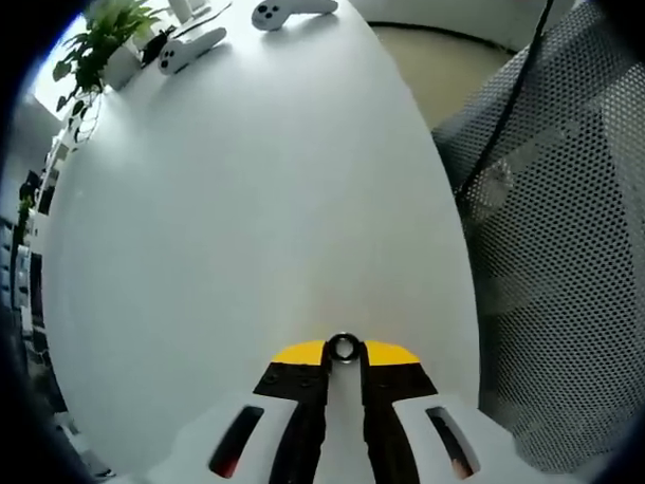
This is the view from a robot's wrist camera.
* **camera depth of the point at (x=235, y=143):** 6 in
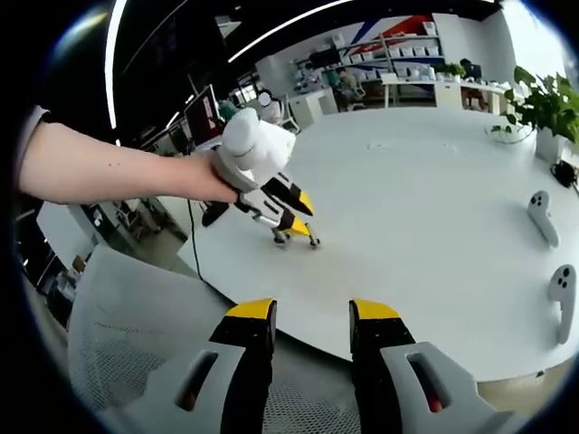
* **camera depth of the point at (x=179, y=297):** 10 in
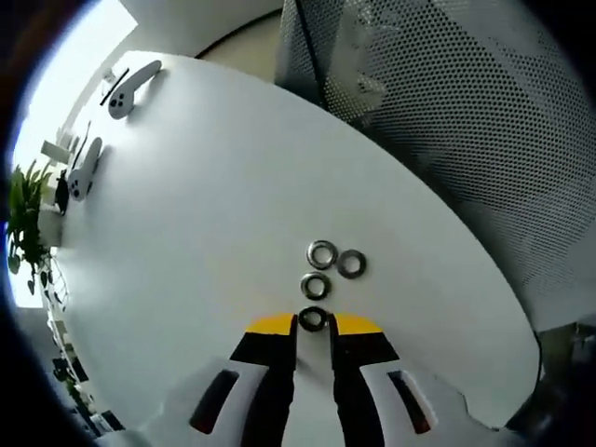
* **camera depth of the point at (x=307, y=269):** 5 in
